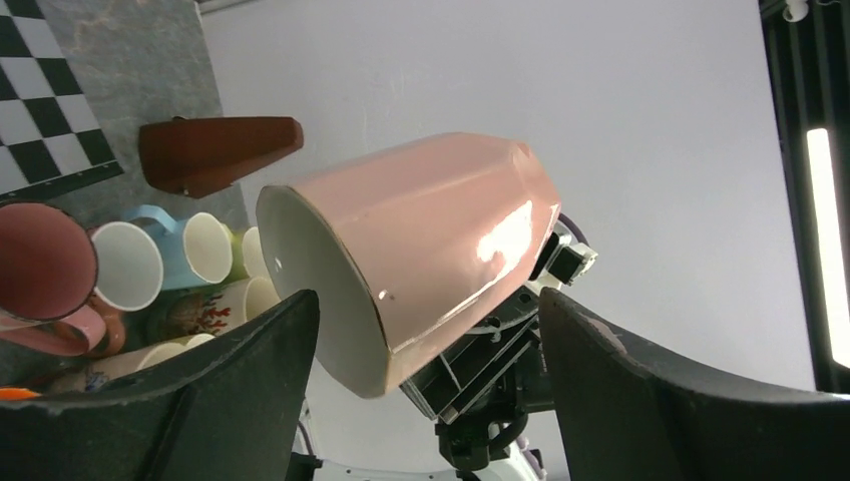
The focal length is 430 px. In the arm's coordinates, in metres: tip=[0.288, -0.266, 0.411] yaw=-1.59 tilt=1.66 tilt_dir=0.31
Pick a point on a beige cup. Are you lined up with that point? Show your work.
Beige cup: pixel (408, 230)
Spot straight below the gripper: (426, 295)
Gap right in the picture ≈ -0.028 m
Gap up in the picture ≈ -0.003 m
Picture right, in the arm's axes = (cos(yaw), sin(yaw)) = (cos(-1.59), sin(-1.59)) = (-0.019, -1.000)
Picture up, in the arm's axes = (-sin(yaw), cos(yaw)) = (1.000, -0.019)
Move = gap right × picture right + gap up × picture up = -0.028 × (-0.019, -1.000) + (-0.003) × (1.000, -0.019) = (-0.002, 0.028) m
New position = tip + move = (0.288, -0.266) + (-0.002, 0.028) = (0.286, -0.238) m
Length of the move = √((-0.002)² + 0.028²) = 0.028 m
Lined up (within 0.02 m)? 0.028 ≥ 0.02, so no
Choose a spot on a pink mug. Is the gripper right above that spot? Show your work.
Pink mug: pixel (48, 258)
Spot straight below the gripper: (426, 295)
Gap right in the picture ≈ 0.003 m
Gap up in the picture ≈ 0.146 m
Picture right, in the arm's axes = (cos(yaw), sin(yaw)) = (cos(-1.59), sin(-1.59)) = (-0.019, -1.000)
Picture up, in the arm's axes = (-sin(yaw), cos(yaw)) = (1.000, -0.019)
Move = gap right × picture right + gap up × picture up = 0.003 × (-0.019, -1.000) + 0.146 × (1.000, -0.019) = (0.146, -0.006) m
New position = tip + move = (0.288, -0.266) + (0.146, -0.006) = (0.434, -0.272) m
Length of the move = √(0.146² + (-0.006)²) = 0.146 m
Lined up (within 0.02 m)? 0.146 ≥ 0.02, so no
